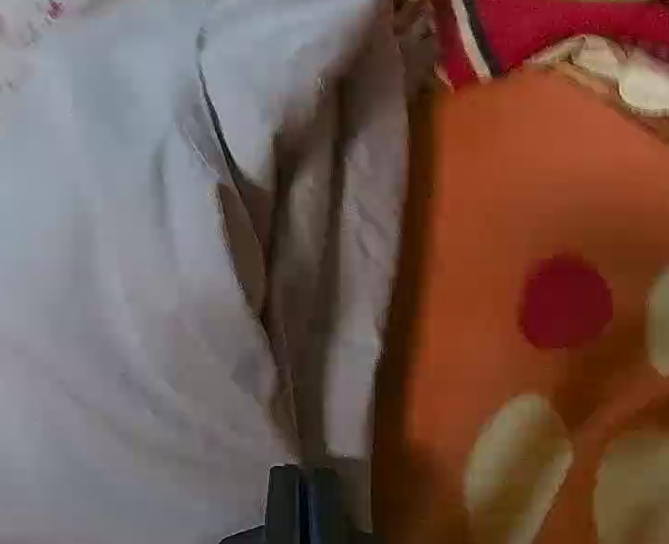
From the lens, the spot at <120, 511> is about 12.7 cm away.
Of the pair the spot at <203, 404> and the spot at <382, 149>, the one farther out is the spot at <382, 149>.
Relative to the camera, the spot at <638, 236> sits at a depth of 16.0 cm.
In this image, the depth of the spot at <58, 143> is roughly 17.3 cm.
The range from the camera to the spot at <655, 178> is 17.4 cm.
